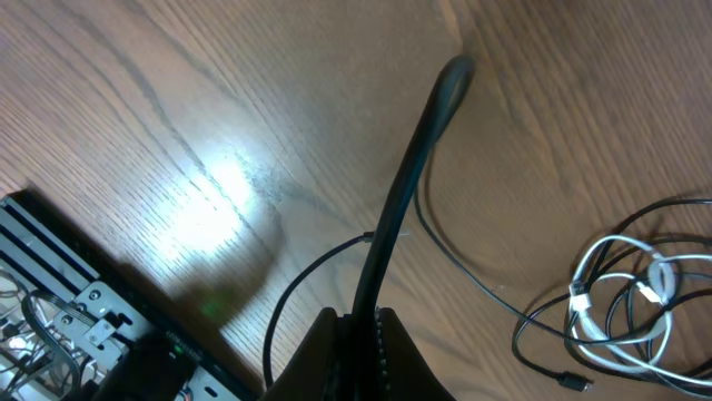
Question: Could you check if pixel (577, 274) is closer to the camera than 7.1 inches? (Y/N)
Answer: N.

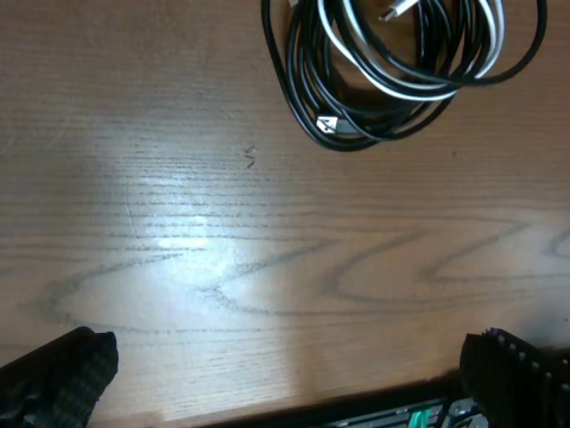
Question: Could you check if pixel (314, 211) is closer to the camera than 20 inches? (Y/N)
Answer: Y.

